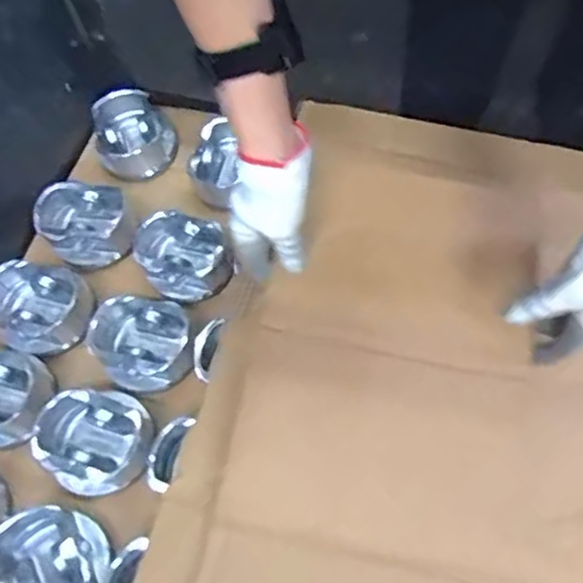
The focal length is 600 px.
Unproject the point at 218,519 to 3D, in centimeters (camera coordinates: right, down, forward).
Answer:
(-5.5, 17.9, 50.4)

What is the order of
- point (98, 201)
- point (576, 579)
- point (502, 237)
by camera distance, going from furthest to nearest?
point (98, 201)
point (502, 237)
point (576, 579)

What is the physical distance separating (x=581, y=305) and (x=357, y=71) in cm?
40.1

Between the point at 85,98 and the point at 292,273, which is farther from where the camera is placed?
the point at 85,98

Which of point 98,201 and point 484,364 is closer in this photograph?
point 484,364

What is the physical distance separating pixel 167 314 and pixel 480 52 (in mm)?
439

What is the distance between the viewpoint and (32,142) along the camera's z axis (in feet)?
2.368

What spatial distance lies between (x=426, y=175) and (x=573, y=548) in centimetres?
36.0

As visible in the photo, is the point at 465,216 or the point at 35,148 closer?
the point at 465,216

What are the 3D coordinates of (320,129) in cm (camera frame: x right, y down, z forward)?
(3.3, -17.7, 64.1)

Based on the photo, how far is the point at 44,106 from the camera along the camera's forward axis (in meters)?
0.711

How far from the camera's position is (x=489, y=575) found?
0.491 meters

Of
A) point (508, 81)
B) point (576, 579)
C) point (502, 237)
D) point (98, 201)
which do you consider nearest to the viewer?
point (576, 579)

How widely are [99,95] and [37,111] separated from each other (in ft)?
0.249

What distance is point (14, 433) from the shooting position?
60.1 cm

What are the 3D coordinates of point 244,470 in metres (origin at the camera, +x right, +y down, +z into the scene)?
(-0.036, 0.143, 0.511)

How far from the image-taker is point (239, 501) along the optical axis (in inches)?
19.95

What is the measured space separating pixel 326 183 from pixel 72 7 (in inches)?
14.20

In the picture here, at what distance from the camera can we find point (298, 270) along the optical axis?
544 millimetres

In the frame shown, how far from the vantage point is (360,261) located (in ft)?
1.808

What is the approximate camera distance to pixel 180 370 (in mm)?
630

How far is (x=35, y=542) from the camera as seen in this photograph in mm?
584

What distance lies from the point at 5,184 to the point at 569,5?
1.998 feet
